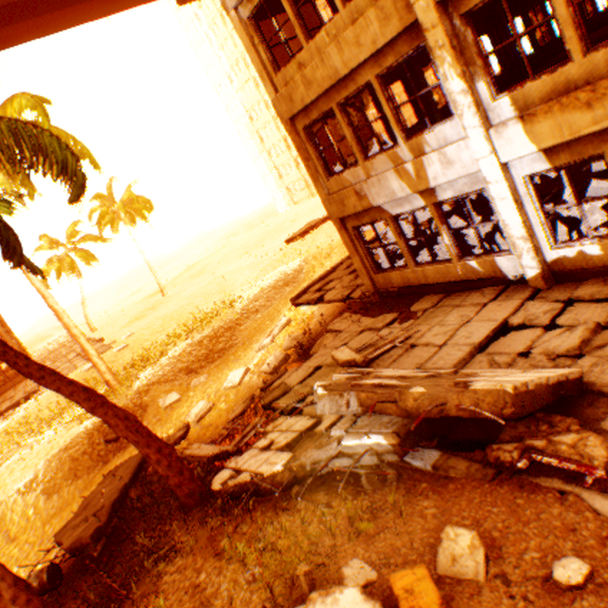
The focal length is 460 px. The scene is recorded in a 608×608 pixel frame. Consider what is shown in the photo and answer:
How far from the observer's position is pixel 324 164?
12.7 meters

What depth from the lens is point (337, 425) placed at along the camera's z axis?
7256mm

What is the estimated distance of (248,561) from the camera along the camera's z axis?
5.43 m

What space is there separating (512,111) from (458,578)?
7519 millimetres

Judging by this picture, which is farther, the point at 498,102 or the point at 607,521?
the point at 498,102

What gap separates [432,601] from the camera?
4006 mm

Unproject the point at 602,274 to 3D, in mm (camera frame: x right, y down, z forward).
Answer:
(5365, -521, 9022)

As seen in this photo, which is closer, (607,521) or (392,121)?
(607,521)

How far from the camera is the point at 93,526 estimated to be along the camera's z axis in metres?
9.98

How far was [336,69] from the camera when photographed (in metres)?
10.5

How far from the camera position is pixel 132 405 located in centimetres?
1768

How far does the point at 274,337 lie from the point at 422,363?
8647 mm

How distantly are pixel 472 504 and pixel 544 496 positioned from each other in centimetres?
71

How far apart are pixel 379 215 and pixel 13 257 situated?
8.52 metres

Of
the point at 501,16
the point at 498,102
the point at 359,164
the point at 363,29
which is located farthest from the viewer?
the point at 501,16

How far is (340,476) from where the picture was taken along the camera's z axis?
6.99 m

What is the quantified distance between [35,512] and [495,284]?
15636 mm

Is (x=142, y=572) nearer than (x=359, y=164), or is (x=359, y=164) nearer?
(x=142, y=572)

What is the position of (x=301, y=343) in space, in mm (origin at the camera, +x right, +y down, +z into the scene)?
(-149, 1264, 14578)

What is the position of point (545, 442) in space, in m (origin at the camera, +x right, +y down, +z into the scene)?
(2.75, 1.61, 5.62)

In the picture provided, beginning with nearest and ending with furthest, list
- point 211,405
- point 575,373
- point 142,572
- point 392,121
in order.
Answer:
point 575,373
point 142,572
point 392,121
point 211,405

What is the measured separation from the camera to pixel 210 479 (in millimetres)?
8477

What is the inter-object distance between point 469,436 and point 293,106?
30.1 feet
